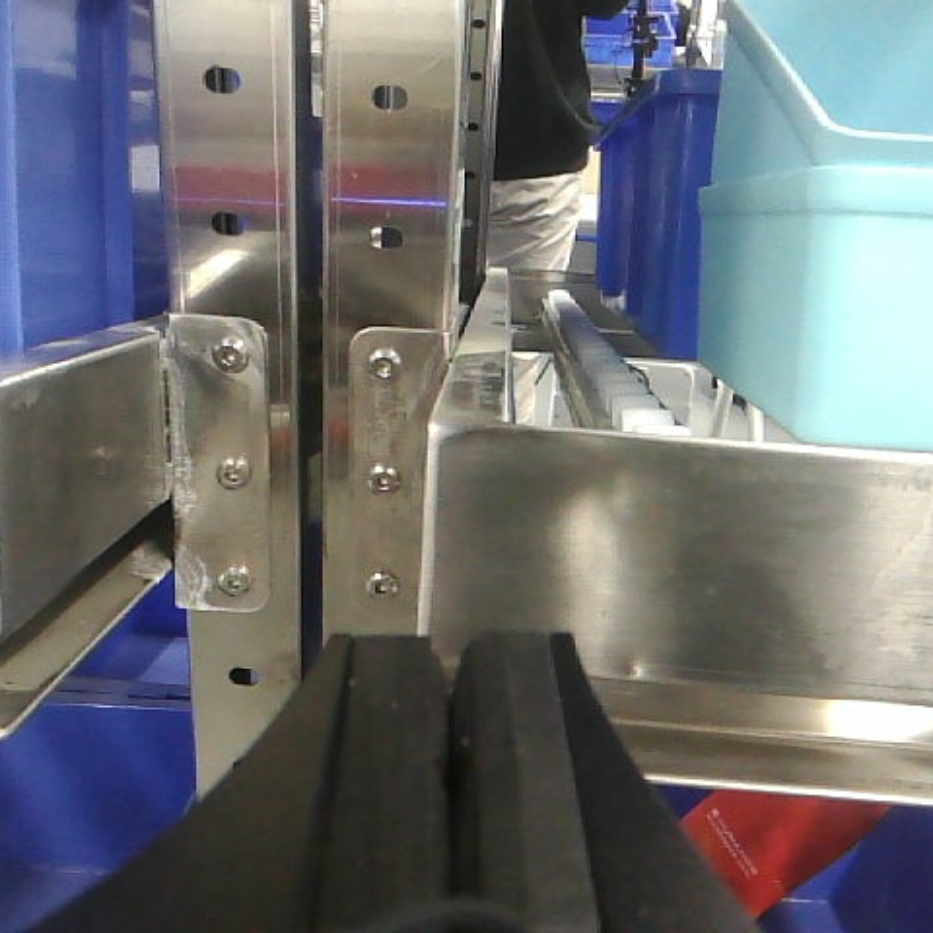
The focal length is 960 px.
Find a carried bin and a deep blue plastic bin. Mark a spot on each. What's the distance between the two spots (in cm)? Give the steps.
Carried bin: at (889, 286), depth ≈ 31.3 cm
Deep blue plastic bin: at (656, 146), depth ≈ 65.7 cm
Offset in the image plane ≈ 14.4 cm
Depth offset = 65.7 - 31.3 = 34.4 cm
Straight-line distance = √(offset in the image plane² + depth offset²) = √(14.4² + 34.4²) = 37.3 cm
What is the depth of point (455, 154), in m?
0.35
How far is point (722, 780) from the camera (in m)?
0.27
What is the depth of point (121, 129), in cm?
37.0
